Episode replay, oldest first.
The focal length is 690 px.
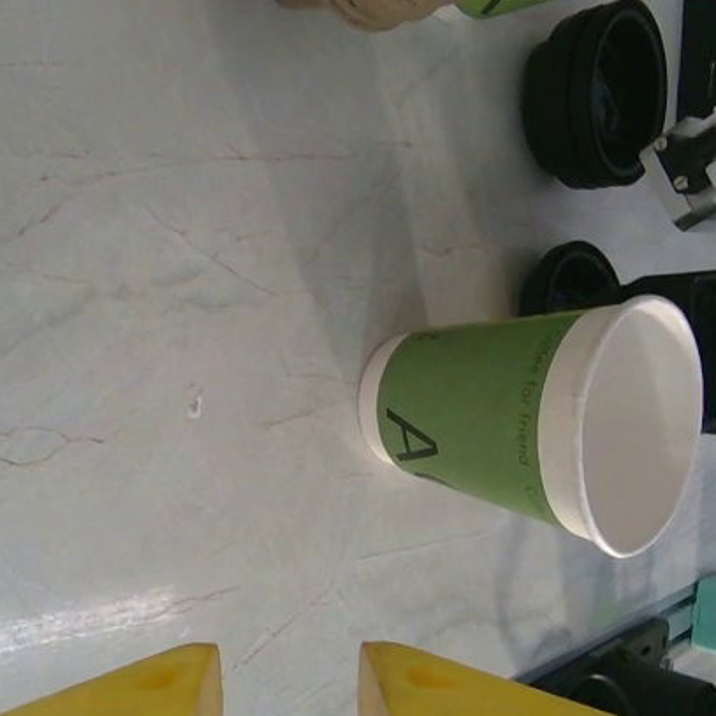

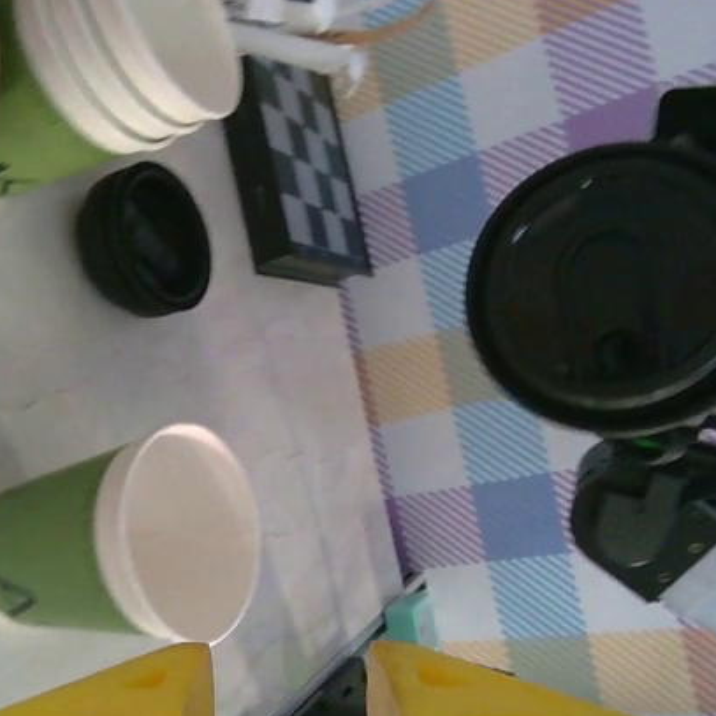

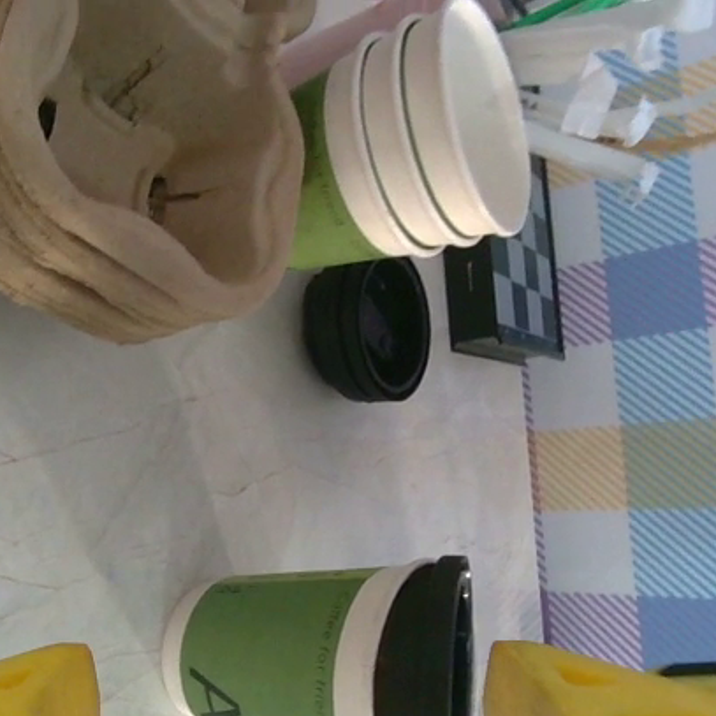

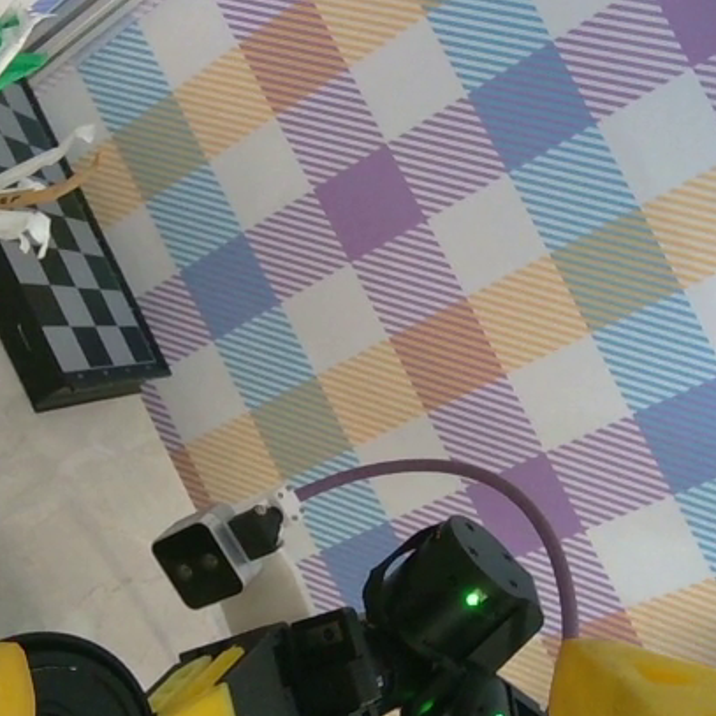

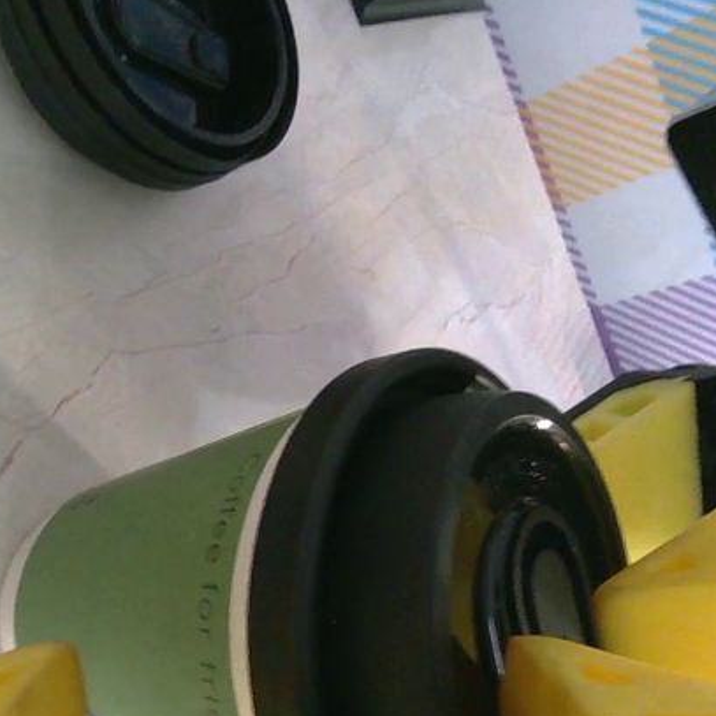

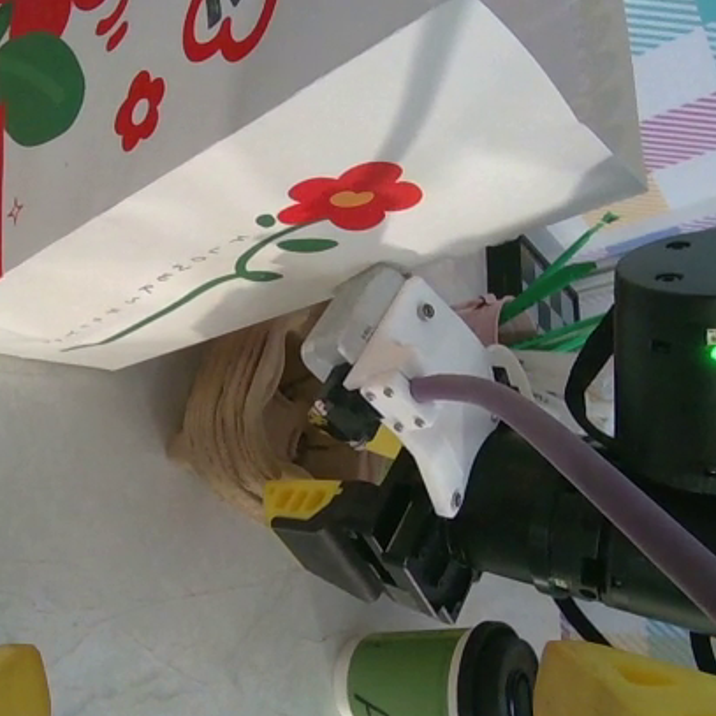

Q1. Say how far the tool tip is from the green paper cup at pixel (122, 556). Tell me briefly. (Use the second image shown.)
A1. About 160 mm from the green paper cup at pixel (122, 556).

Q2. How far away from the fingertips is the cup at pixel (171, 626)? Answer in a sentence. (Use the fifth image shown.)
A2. I estimate 24 mm.

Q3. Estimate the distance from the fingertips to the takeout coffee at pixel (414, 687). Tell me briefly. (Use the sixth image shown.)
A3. Around 366 mm to the takeout coffee at pixel (414, 687).

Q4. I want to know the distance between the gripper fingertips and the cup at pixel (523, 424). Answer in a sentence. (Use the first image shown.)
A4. The gap is 165 mm.

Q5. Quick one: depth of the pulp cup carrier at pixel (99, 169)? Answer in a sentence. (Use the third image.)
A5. The camera is 235 mm from the pulp cup carrier at pixel (99, 169).

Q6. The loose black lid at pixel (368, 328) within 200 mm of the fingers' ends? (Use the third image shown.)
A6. Nope.

